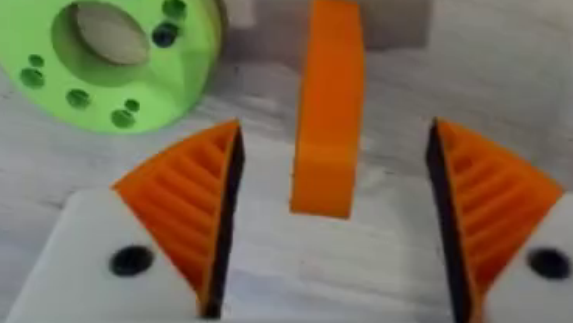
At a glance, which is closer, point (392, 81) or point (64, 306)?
point (64, 306)

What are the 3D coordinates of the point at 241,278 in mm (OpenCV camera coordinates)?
(-25, 66, 333)

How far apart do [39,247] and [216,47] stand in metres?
0.173

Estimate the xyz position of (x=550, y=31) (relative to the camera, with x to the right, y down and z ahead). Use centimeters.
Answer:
(11.2, -5.5, 23.0)

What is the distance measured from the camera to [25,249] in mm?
328

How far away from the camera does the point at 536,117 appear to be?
0.256 m

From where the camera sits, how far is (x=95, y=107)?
0.243 m

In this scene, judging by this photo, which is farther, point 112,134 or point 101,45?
point 112,134

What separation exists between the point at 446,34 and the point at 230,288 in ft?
0.628

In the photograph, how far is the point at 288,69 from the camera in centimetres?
24.9

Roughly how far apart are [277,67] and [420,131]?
0.074 metres

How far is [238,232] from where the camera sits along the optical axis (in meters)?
0.310

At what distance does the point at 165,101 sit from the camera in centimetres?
23.8

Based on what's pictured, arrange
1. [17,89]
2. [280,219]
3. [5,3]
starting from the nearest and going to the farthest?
[5,3] < [17,89] < [280,219]

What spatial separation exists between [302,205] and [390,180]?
11.4 cm

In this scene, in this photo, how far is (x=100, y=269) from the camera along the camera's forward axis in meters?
0.153

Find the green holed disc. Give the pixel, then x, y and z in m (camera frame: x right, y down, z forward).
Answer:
(103, 27), at (-0.076, -0.057, 0.240)

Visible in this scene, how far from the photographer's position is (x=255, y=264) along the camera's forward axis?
1.067 feet
